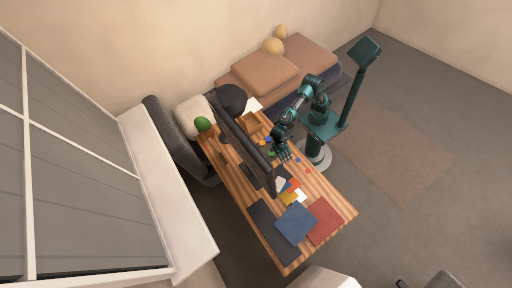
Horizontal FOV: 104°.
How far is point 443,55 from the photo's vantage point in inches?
111.16

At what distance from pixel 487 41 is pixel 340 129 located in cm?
244.9

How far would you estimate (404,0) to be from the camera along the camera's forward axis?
283.8 centimetres

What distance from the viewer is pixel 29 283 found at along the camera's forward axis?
1.600 feet

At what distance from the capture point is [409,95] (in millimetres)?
2673

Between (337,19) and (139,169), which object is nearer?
(139,169)

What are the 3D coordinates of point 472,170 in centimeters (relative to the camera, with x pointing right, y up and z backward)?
(228.8, -28.0, -211.4)

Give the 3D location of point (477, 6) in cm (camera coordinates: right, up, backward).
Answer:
(254.0, 157.7, -229.4)

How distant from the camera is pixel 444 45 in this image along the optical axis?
275.0 cm

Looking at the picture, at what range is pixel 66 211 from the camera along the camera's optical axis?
0.717 meters

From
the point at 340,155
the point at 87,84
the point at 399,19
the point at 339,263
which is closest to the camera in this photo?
the point at 87,84

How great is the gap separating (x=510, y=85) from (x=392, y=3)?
1.828 meters

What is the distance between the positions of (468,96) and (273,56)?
255.3cm

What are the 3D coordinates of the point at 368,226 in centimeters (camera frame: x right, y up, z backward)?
(112.4, -82.4, -199.8)

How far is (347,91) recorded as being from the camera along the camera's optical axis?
8.823ft

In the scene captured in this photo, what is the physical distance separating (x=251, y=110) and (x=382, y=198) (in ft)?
5.416

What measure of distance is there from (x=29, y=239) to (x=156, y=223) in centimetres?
74.0

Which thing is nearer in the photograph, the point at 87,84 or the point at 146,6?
the point at 146,6

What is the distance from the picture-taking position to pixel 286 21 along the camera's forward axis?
233.8cm

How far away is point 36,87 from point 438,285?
8.622 ft

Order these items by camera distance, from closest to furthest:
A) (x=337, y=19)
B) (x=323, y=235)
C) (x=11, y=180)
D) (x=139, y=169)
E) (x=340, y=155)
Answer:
(x=11, y=180), (x=323, y=235), (x=139, y=169), (x=340, y=155), (x=337, y=19)

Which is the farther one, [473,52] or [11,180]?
[473,52]

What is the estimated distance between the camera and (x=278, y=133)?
3.545 feet
